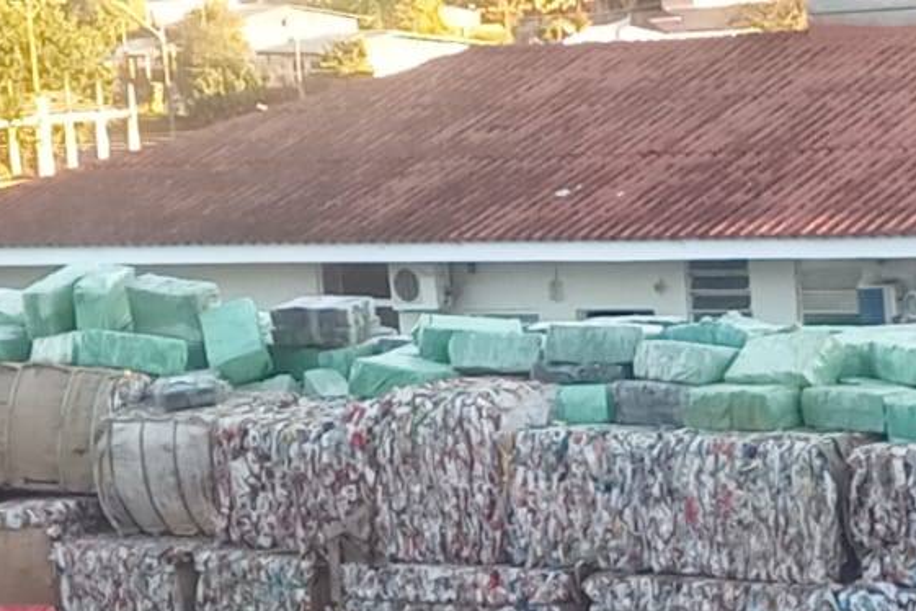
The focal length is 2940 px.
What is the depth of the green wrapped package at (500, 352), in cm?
1213.3
